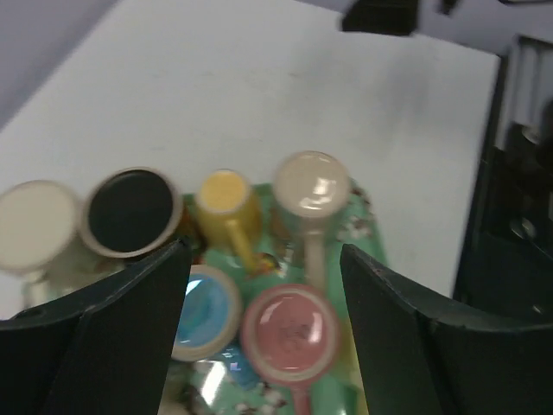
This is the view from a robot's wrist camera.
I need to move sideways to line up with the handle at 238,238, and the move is 3.5 cm left.
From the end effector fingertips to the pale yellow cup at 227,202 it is 21.4 cm.
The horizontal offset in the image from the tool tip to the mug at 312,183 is 3.9 cm right.
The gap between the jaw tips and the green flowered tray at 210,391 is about 29.8 cm.
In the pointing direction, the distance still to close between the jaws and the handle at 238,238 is 12.8 cm.
